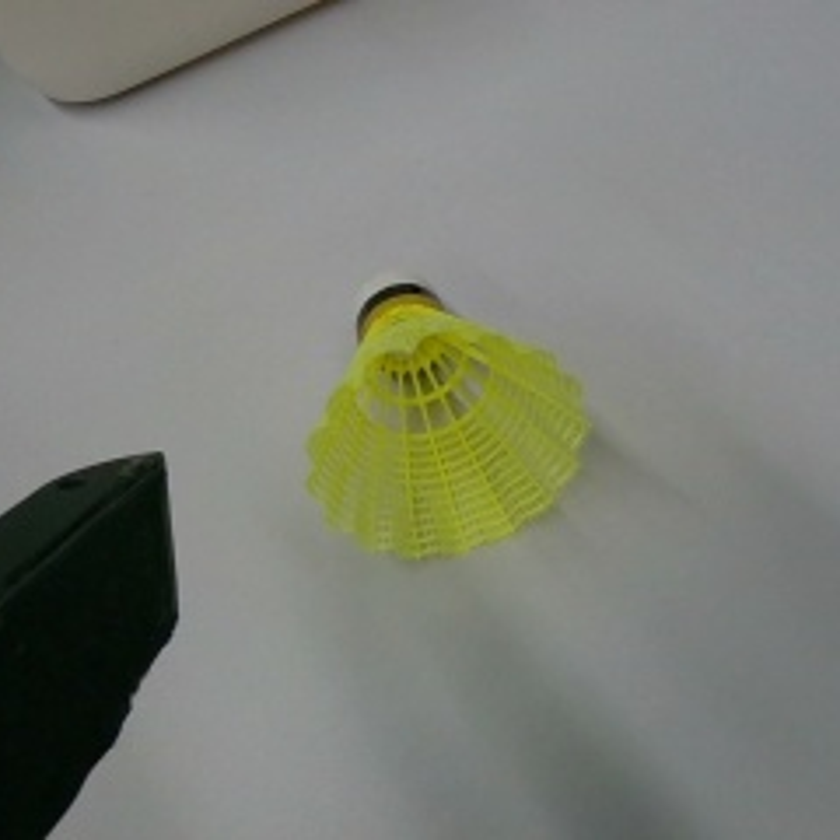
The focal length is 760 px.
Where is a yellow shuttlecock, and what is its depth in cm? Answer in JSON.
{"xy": [449, 432], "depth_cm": 20.8}
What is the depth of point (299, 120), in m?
0.306
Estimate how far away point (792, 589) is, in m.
0.175
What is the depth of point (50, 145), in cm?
31.5
